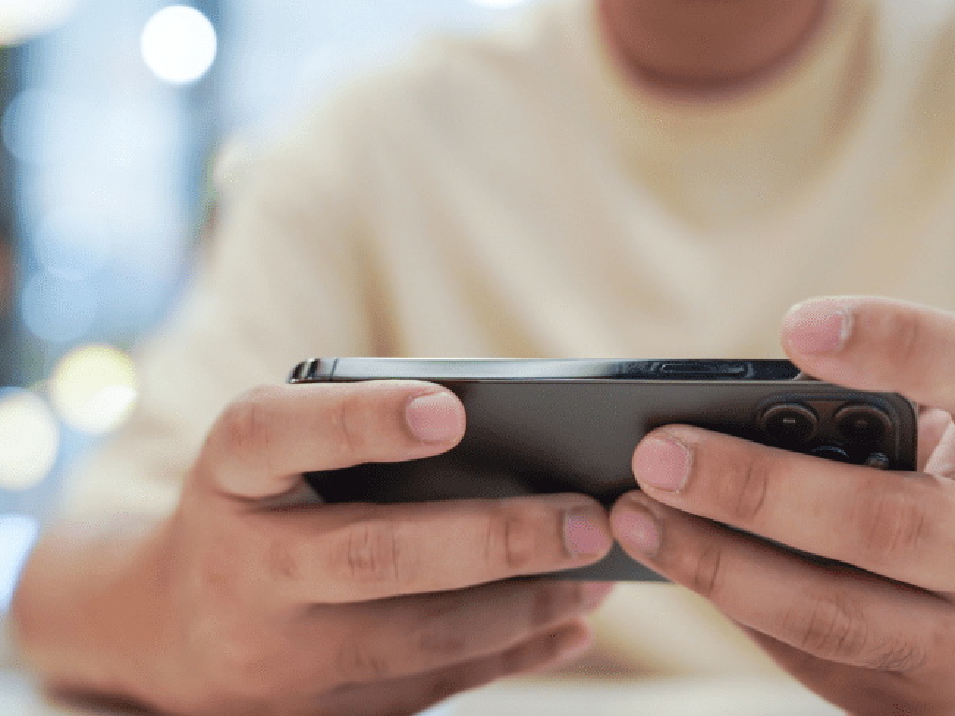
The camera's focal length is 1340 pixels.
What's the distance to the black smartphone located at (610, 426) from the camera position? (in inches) Approximately 13.4 inches
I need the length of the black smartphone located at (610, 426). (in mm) Approximately 153 millimetres
